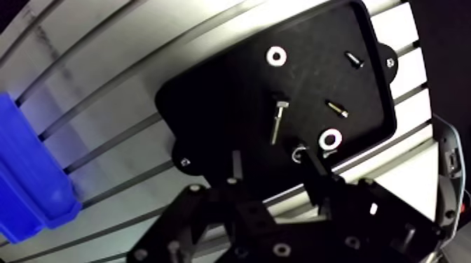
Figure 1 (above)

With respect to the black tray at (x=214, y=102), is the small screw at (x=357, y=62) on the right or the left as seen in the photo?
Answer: right
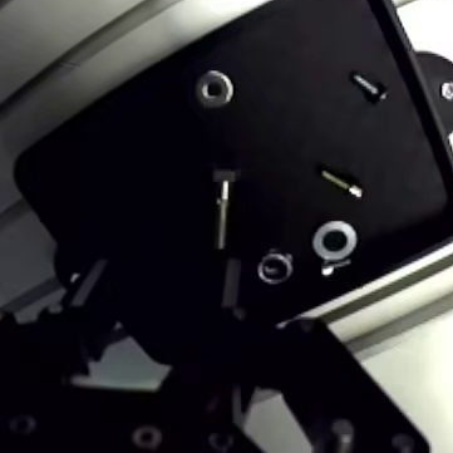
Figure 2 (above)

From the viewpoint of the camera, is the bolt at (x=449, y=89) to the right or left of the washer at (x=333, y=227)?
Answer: right
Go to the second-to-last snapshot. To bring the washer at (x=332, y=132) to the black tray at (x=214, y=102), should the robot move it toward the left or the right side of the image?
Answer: left
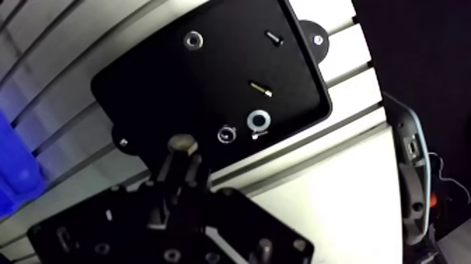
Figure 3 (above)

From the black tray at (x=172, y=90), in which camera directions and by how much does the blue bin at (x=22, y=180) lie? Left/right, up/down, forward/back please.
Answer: 20.5 cm to the left, 9.9 cm down, 0.3 cm forward
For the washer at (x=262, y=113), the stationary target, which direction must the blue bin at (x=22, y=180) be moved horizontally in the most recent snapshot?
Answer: right
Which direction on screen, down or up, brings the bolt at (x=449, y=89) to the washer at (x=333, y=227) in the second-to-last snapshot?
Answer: down
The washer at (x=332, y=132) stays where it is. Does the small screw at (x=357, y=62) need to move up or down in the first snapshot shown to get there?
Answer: down
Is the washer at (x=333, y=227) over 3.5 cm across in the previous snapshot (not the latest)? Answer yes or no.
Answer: no
